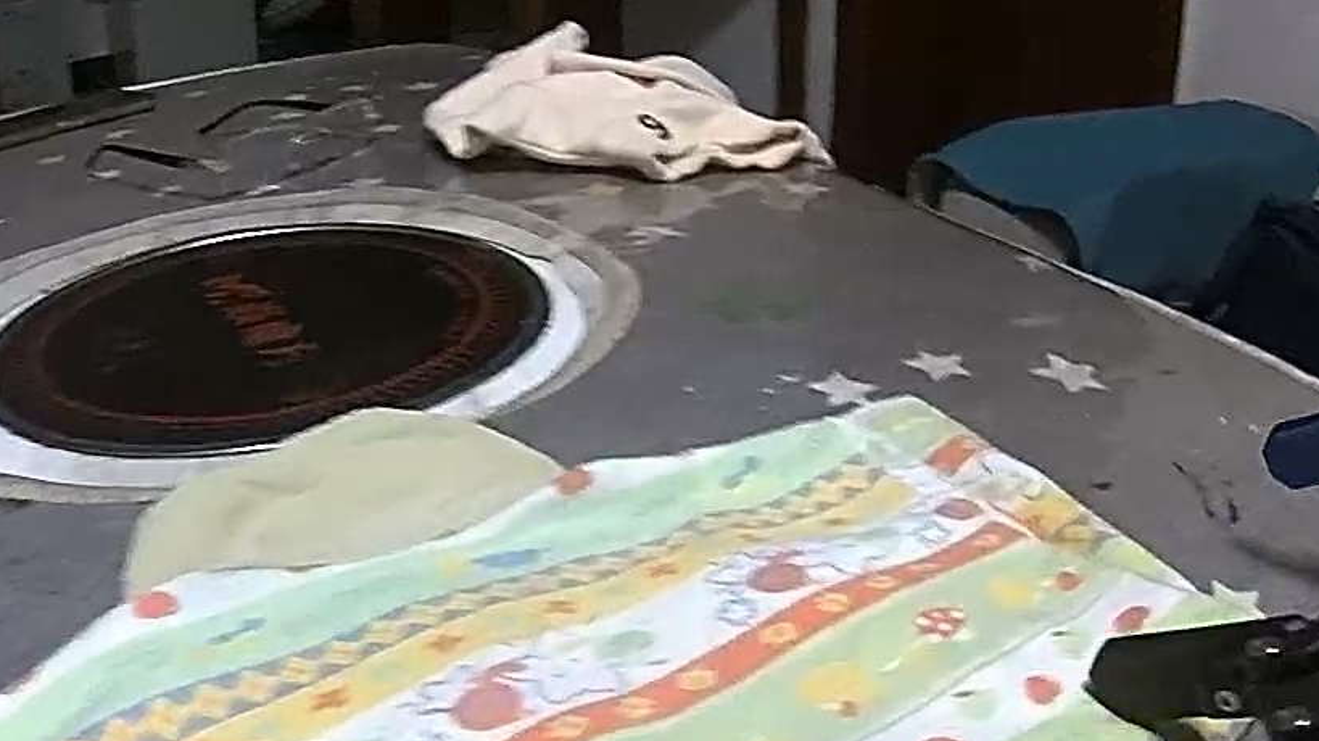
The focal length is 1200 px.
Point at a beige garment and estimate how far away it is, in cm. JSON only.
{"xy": [355, 487], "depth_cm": 31.2}
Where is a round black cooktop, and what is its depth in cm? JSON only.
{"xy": [229, 342], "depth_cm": 46.4}
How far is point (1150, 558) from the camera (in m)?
0.289
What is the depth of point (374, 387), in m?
0.421
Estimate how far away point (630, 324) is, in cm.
45.2
